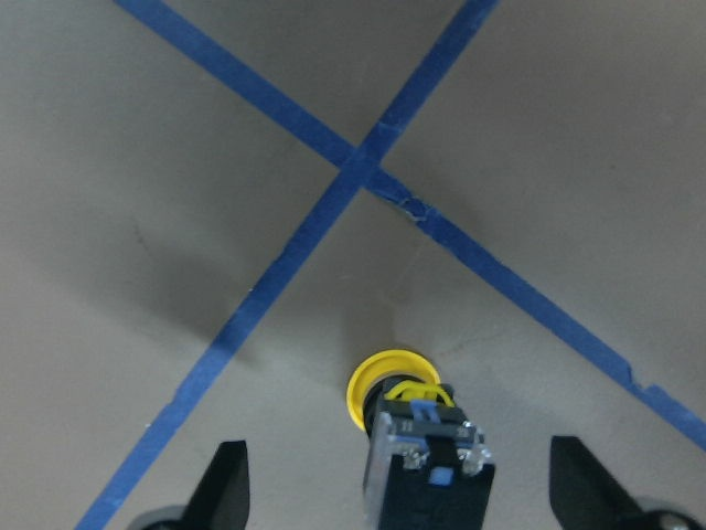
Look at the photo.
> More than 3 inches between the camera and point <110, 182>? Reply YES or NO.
YES
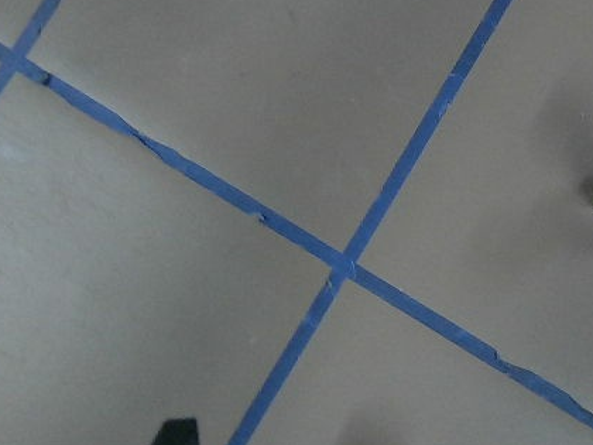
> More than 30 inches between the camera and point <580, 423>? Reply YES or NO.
NO
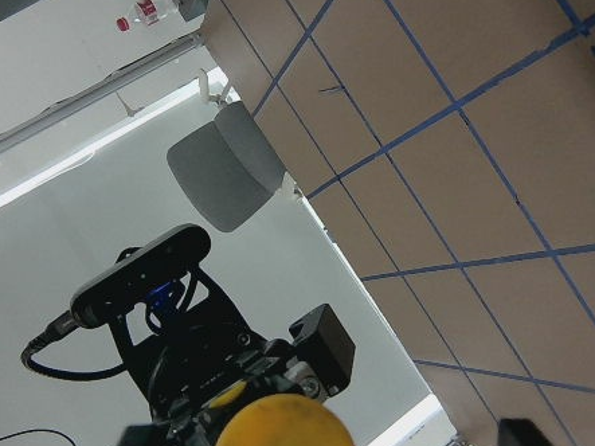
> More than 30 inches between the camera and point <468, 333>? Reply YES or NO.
YES
